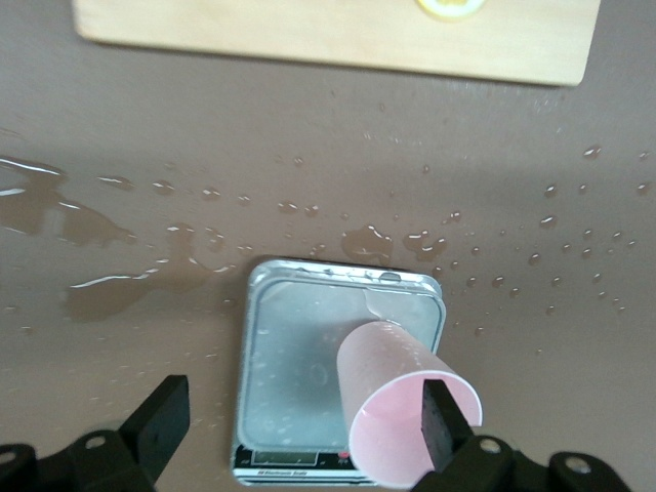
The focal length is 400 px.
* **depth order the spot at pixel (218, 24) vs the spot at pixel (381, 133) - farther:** the spot at pixel (381, 133)
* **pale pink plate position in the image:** can't see any pale pink plate
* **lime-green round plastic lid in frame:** no
